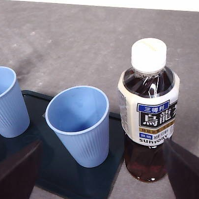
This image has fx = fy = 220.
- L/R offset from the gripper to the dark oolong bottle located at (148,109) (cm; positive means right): 4.2
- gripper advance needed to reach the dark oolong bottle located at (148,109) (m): 0.083
